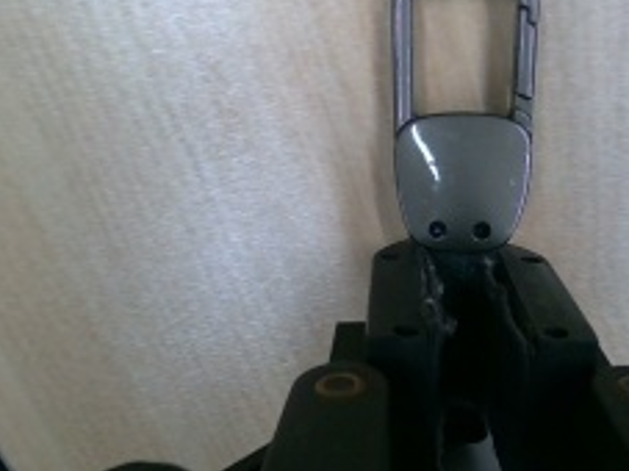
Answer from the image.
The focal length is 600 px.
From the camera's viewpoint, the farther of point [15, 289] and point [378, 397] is point [15, 289].
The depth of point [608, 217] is 9.8 cm.
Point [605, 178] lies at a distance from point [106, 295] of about 9.0 cm.
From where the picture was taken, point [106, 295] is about 11.4 cm away.
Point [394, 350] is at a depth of 6.9 cm.
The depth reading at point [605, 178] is 9.6 cm.
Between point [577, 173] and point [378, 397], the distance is 5.7 cm.
